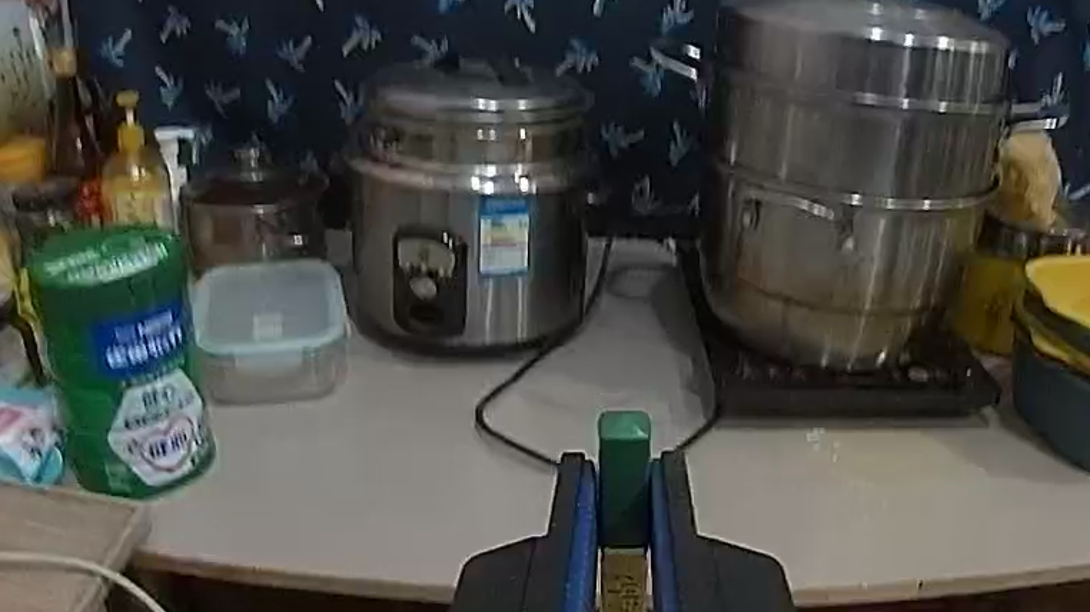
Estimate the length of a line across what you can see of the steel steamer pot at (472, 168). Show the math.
Physical size ≈ 22.5 cm
Edges: (352, 206), (585, 206)
Apparent size = 585 − 352 = 233 px
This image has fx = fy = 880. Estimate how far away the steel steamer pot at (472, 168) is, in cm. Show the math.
Depth = focal length × physical size ÷ apparent size = 880 × 22.5 ÷ 233 = 85.0 cm
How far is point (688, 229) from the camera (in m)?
1.170
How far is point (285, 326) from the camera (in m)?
0.744
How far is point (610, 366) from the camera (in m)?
0.859
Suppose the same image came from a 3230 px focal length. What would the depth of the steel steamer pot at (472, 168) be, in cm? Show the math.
Depth = focal length × physical size ÷ apparent size = 3230 × 22.5 ÷ 233 = 311.9 cm
